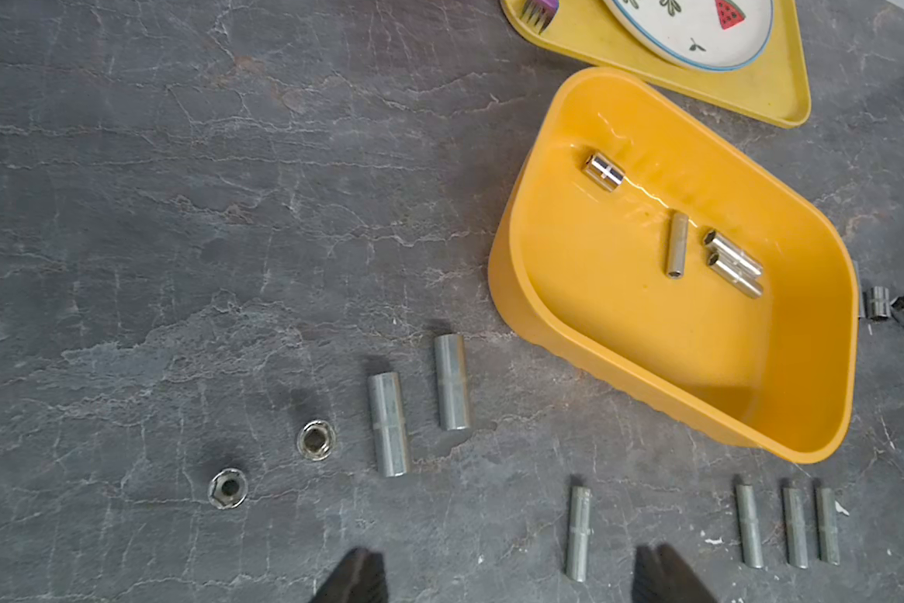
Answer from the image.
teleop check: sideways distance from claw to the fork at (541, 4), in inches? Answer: About 1 in right, I think.
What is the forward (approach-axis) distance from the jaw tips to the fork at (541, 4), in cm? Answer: 36 cm more.
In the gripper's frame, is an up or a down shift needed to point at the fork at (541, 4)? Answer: The gripper should go up.
